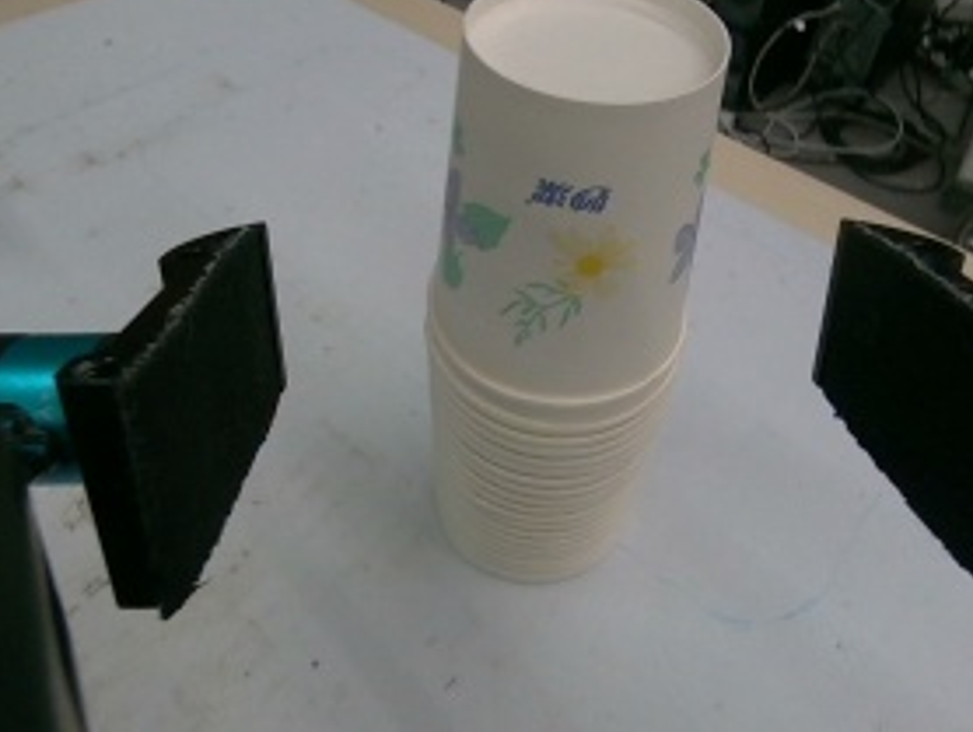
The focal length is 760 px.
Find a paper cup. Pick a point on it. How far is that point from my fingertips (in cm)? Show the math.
Where the fingertips would meet: pixel (549, 355), depth ~ 11.2 cm
Paper cup: pixel (596, 50), depth ~ 15.5 cm
Ahead = object depth - fingertip depth = 15.5 - 11.2 = 4.3 cm
Right of the fingertips ~ 1.3 cm
Down from the fingertips ~ -6.0 cm
Straight-line distance = sqrt(ahead**2 + right**2 + down**2) = sqrt(4.3**2 + 1.3**2 + (-6.0)**2) = 7.5 cm
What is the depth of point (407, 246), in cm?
38.0
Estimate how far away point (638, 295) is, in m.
0.170
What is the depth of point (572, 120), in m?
0.137
